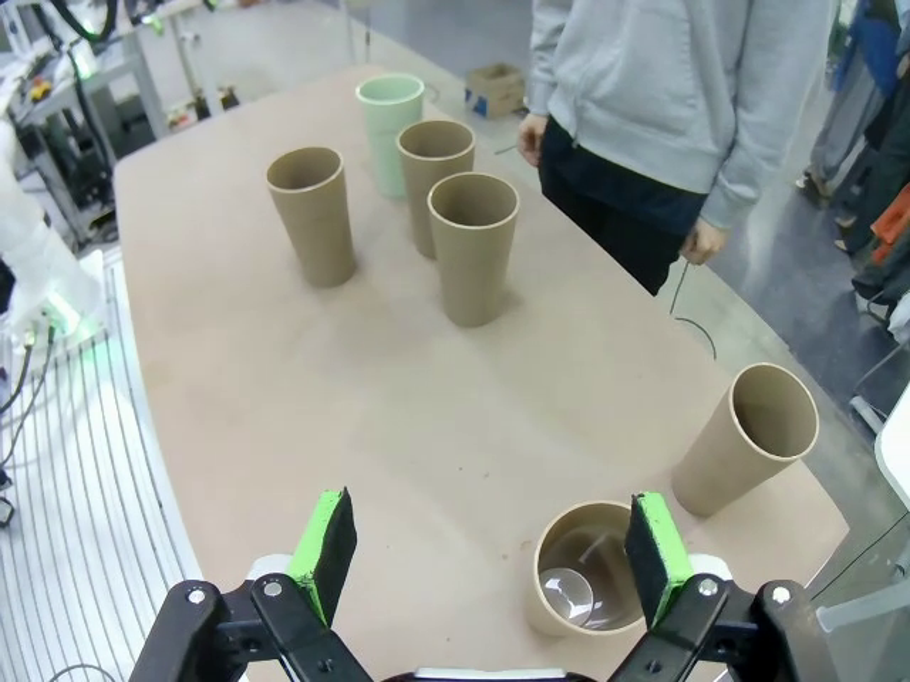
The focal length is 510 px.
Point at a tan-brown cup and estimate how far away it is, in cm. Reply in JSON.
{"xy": [759, 453], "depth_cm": 32.9}
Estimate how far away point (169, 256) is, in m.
0.67
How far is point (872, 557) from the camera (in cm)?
120.7
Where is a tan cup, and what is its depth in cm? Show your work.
Location: (472, 205)
Opposite edges: (435, 250), (509, 250)
Apparent size = 509 - 435 = 74 px
Real size ≈ 7.3 cm
Depth = focal length · real size / apparent size = 510 · 7.3 / 74 = 50.3 cm
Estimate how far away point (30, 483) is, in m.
0.60
